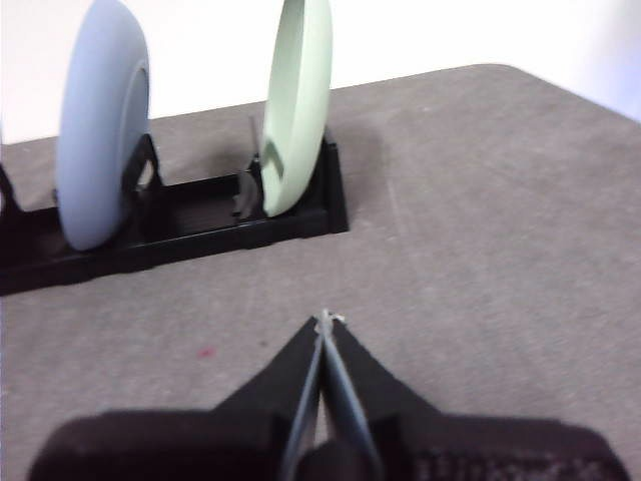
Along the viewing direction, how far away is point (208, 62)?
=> 68.1 cm
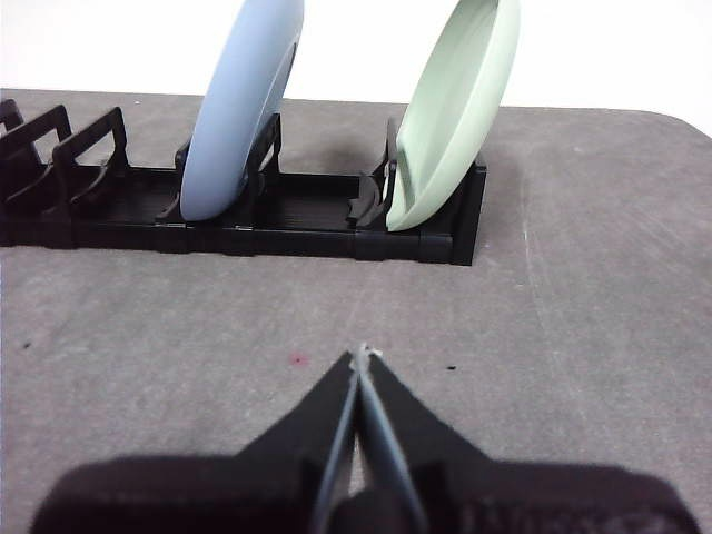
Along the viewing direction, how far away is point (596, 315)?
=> 33.9 cm
